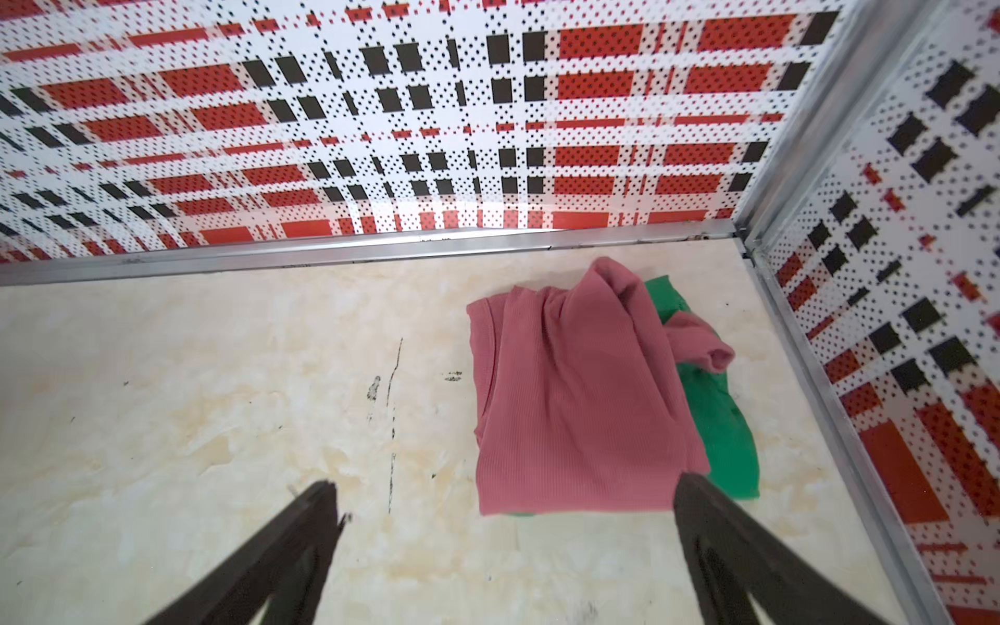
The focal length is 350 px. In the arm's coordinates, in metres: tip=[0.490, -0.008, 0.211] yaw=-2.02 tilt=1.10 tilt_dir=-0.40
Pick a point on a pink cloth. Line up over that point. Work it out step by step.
Pink cloth: pixel (588, 439)
Spot straight below the gripper: (525, 552)
Offset right in the image ≈ 0.043 m
Offset up in the image ≈ 0.049 m
Image right, in the arm's axes = (cos(yaw), sin(yaw)) = (cos(-2.02), sin(-2.02)) = (-0.434, -0.901)
Image up, in the arm's axes = (-sin(yaw), cos(yaw)) = (0.901, -0.434)
Move = offset right × image right + offset up × image up = 0.043 × (-0.434, -0.901) + 0.049 × (0.901, -0.434) = (0.025, -0.060) m
Goal = tip + move = (0.490, -0.008) + (0.025, -0.060) = (0.515, -0.068) m
Distance to move = √(0.025² + (-0.060)²) = 0.065 m
Lined up already (within 0.02 m)? 0.065 ≥ 0.02, so no
